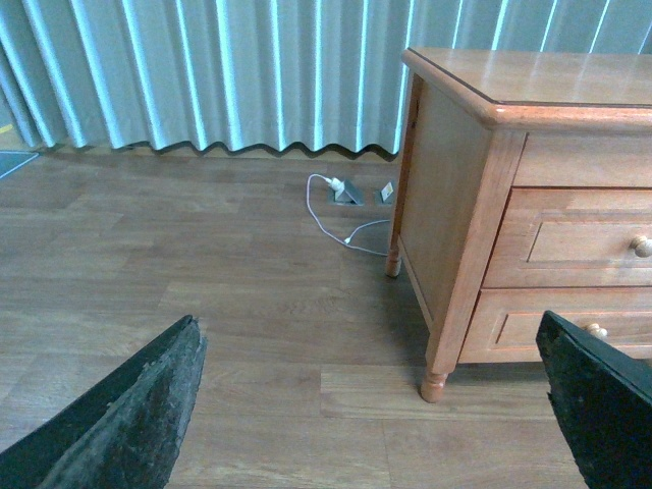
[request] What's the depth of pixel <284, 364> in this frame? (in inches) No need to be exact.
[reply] Estimated at 30 in.
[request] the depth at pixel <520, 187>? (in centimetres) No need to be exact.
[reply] Roughly 45 cm.
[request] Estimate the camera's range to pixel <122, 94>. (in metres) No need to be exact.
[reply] That's 1.45 m.
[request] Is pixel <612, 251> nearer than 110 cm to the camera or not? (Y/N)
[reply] Y
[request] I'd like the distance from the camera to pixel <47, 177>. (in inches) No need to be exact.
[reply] Approximately 55 in.
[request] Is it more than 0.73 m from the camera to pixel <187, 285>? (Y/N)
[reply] Y
